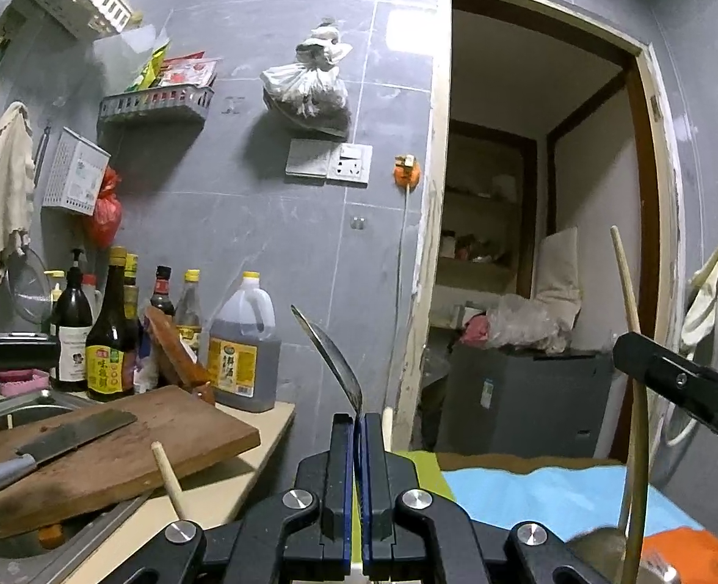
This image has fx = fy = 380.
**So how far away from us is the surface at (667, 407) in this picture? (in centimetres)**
About 69.3 centimetres

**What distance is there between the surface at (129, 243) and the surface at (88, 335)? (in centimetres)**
About 29.3 centimetres

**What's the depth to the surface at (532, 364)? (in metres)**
About 1.108 metres

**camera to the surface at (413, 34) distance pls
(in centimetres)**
About 76.8 centimetres

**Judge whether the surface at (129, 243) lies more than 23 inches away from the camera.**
Yes

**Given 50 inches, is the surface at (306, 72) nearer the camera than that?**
Yes

